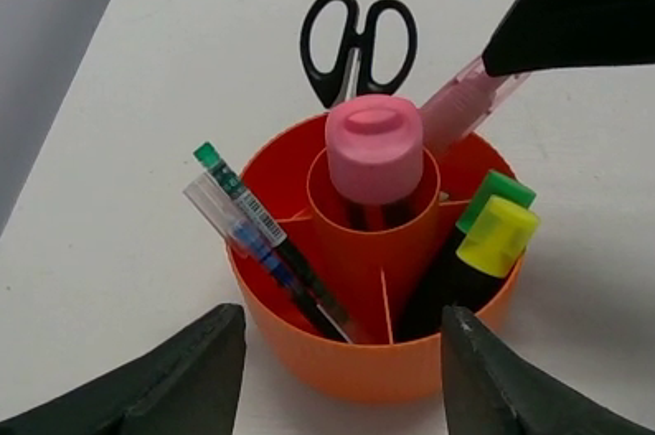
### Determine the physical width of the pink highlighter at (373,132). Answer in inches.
1.6in

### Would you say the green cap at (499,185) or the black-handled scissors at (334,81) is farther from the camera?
The black-handled scissors

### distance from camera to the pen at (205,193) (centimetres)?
30.1cm

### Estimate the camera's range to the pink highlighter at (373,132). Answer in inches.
10.6in

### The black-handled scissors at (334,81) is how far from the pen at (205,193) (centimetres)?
10.1cm

